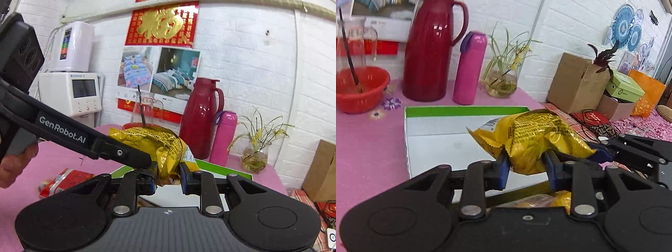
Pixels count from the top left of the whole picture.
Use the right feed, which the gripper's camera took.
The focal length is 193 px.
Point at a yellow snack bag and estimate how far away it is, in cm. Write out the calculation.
Position in the image: (536, 138)
Opposite edges: (522, 112), (541, 172)
Apparent size = sqrt((541 - 522)**2 + (172 - 112)**2) = 63 px
Real size ~ 5.1 cm
Distance = focal length * real size / apparent size = 193 * 5.1 / 63 = 15.6 cm
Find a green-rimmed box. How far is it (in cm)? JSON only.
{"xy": [461, 136], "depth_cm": 38.9}
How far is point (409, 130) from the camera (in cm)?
32.1
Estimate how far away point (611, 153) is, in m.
0.168
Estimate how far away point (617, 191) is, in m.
0.069
